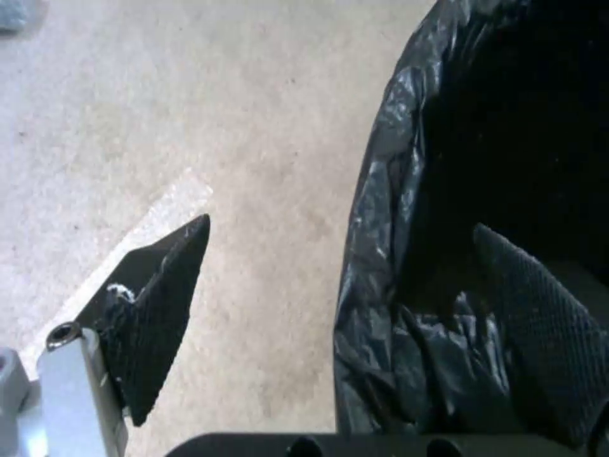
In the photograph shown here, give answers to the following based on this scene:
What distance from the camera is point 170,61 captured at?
0.411m

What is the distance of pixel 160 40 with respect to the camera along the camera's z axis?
16.68 inches

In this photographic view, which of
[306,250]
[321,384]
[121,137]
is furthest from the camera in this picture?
[121,137]

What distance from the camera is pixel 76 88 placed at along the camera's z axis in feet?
1.336

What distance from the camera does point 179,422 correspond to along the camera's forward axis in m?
0.284

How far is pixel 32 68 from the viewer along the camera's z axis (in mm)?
423

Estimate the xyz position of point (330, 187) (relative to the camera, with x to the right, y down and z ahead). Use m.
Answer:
(0.028, -0.039, 0.346)

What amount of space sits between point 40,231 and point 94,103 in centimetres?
13.6

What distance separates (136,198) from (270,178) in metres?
0.154

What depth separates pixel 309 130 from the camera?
368mm

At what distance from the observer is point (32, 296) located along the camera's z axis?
32.4 cm

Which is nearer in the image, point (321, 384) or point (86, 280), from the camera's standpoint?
point (321, 384)

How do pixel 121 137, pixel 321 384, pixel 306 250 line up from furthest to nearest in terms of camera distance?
pixel 121 137
pixel 306 250
pixel 321 384

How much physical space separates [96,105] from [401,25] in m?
0.402

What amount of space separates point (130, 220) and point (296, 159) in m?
0.191

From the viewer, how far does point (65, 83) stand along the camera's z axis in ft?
1.351

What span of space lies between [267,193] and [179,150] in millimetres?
116

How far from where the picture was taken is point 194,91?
0.394 metres

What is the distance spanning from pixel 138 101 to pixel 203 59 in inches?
3.63

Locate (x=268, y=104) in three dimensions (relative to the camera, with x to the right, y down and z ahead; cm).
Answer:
(-4.5, -11.9, 38.2)

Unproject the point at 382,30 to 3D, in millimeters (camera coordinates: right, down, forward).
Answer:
(102, -202, 409)

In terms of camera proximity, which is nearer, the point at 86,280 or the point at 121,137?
the point at 86,280

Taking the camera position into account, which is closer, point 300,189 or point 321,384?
point 321,384
